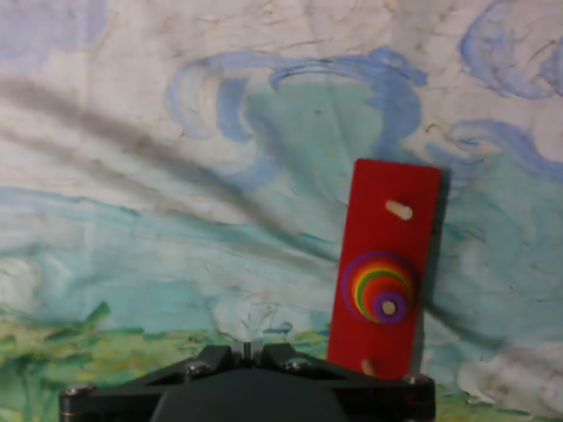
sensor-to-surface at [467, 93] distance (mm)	374
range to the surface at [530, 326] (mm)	388
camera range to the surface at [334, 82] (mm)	379
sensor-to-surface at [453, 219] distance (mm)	384
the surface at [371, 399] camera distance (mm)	121
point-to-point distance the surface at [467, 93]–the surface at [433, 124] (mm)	31
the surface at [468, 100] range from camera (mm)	374
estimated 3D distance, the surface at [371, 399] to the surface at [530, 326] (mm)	313
